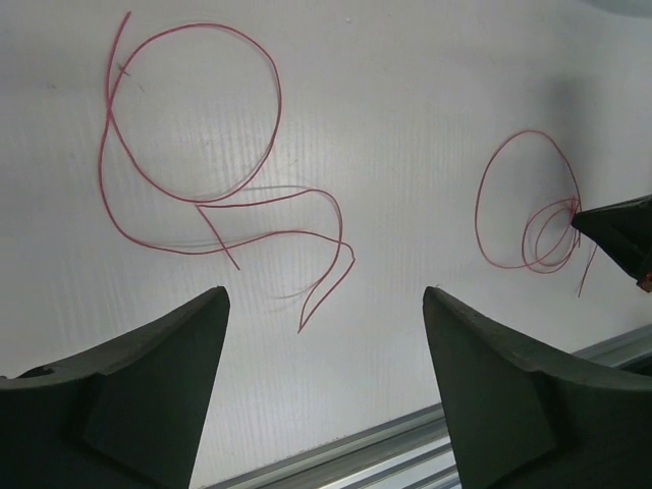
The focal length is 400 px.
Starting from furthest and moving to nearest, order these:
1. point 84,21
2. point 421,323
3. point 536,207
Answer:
point 536,207
point 421,323
point 84,21

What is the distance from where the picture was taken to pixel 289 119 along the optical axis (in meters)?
0.244

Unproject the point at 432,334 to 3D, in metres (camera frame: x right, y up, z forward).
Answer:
(0.036, -0.029, 0.138)

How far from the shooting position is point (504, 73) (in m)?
0.305

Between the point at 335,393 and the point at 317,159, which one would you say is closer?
the point at 317,159

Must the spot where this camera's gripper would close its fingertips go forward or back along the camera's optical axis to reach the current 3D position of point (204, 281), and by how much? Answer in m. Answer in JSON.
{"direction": "forward", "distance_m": 0.096}

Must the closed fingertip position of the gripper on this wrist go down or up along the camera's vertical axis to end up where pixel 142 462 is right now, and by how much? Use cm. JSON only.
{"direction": "down", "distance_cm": 2.7}

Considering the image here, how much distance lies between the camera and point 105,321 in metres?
0.227

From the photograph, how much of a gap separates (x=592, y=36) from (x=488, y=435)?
0.380m

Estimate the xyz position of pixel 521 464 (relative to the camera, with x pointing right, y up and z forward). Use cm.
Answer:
(3.6, -4.0, 7.5)

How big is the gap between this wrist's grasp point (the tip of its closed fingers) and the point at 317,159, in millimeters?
132

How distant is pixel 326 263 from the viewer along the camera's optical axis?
0.278 m

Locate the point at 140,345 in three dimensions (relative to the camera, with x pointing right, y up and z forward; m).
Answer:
(-0.043, -0.021, 0.090)

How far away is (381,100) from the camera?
0.266 meters

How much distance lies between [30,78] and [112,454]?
195 mm

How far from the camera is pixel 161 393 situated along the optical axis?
9.2 centimetres

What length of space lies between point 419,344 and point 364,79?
0.690ft

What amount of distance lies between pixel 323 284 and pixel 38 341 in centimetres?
17.0

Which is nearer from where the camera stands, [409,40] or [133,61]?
[133,61]

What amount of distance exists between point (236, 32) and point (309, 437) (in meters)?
0.283

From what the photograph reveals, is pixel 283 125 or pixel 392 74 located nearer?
pixel 283 125

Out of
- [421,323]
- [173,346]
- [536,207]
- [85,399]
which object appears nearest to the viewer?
[85,399]

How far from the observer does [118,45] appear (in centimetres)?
19.9

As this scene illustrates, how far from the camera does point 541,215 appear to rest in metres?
0.360

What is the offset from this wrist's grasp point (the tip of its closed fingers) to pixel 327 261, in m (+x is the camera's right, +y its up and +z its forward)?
(0.001, 0.010, 0.129)

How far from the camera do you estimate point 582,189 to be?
1.232ft
